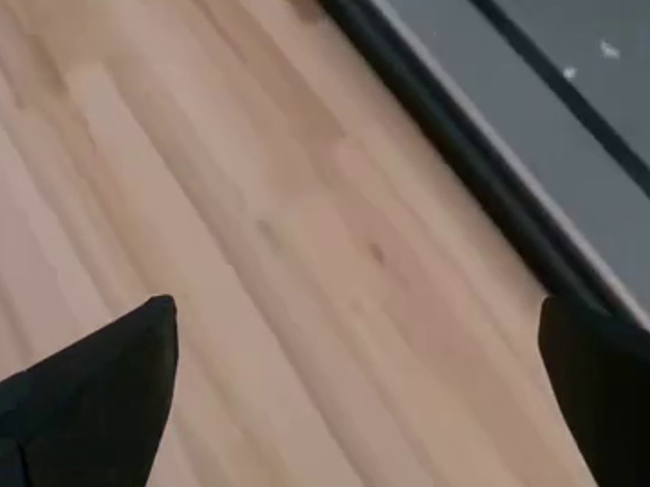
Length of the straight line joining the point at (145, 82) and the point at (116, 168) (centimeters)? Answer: ~5.5 cm
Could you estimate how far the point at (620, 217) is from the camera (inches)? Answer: ~53.5 in
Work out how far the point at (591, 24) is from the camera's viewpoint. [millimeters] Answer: ~1596 mm
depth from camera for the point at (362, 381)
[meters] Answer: ~0.266 m
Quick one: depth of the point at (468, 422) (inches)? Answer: ~10.5 in
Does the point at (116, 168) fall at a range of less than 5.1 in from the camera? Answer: no
